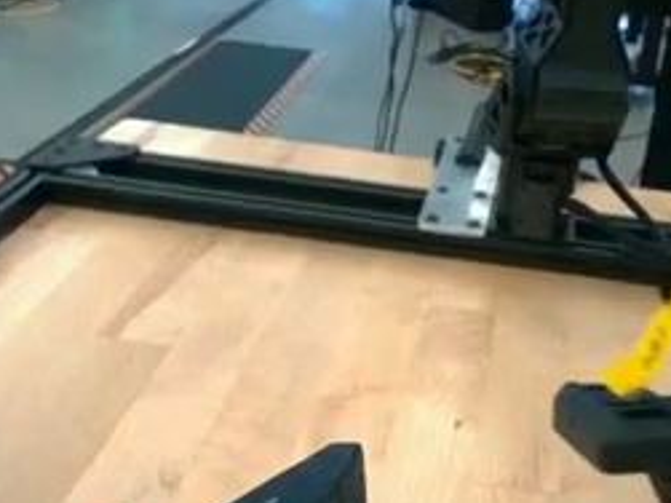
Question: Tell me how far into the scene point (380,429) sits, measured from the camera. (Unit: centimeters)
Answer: About 47.1 centimeters from the camera.

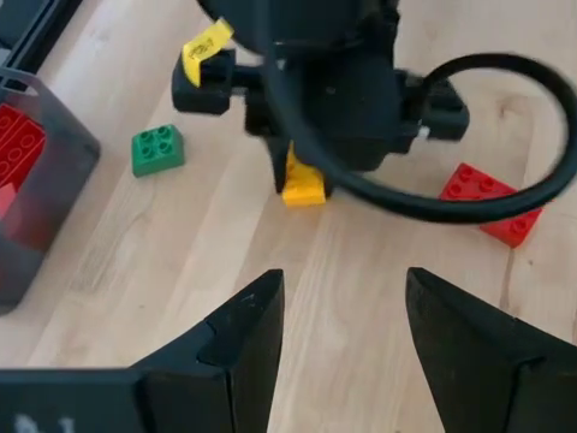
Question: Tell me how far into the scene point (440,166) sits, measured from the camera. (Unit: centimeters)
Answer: About 30.1 centimeters from the camera.

